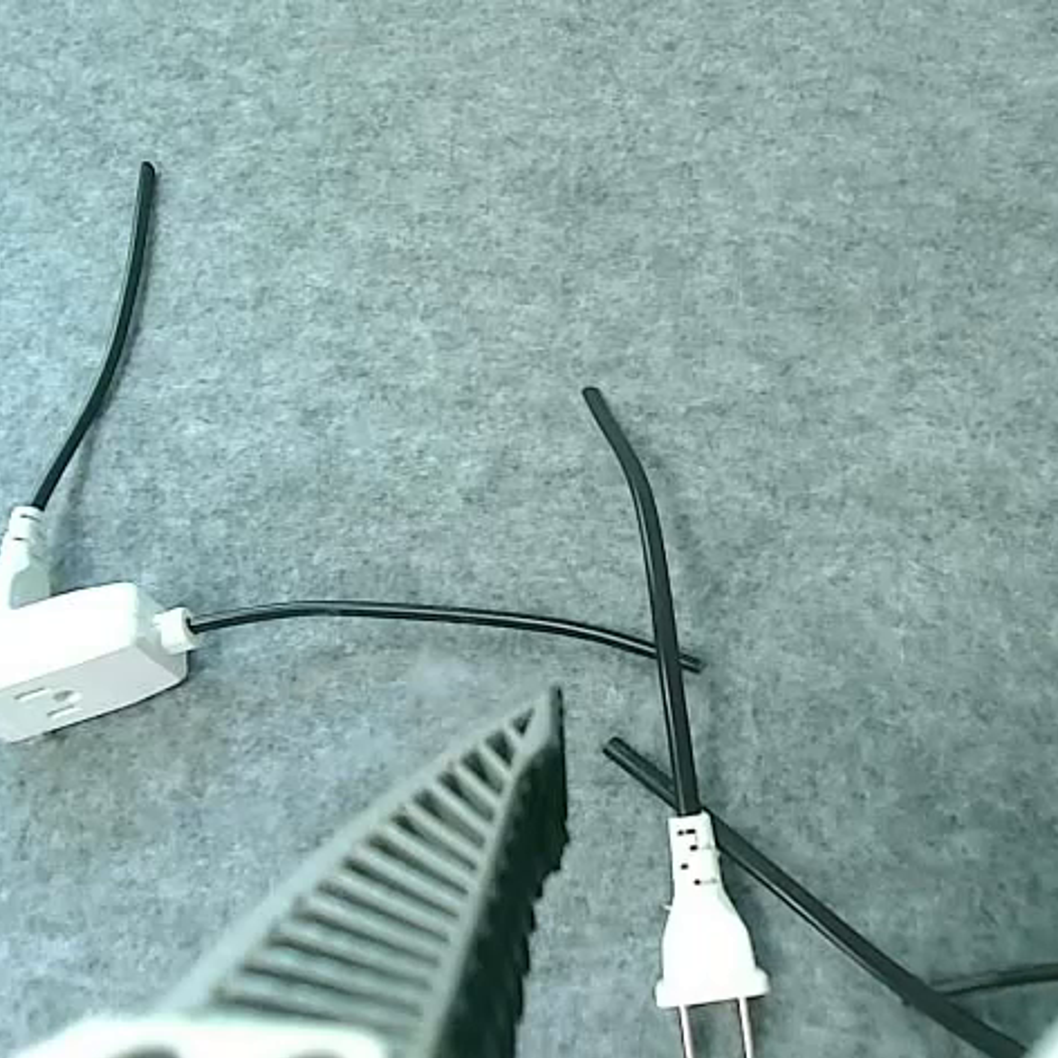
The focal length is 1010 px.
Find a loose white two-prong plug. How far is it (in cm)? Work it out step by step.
Position in the image: (707, 953)
Edge pixels: (663, 961), (747, 930)
Span in pixels = sqrt((747 - 663)**2 + (961 - 930)**2) = 90 px
Real span ~ 1.9 cm
Distance = focal length * real span / span in pixels = 1010 * 1.9 / 90 = 21.3 cm
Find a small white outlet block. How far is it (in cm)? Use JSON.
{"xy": [48, 660], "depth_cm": 23.1}
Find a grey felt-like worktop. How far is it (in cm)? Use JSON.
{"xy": [969, 270], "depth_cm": 29.0}
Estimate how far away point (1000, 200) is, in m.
0.30
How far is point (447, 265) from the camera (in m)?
0.30
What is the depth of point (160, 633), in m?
0.24
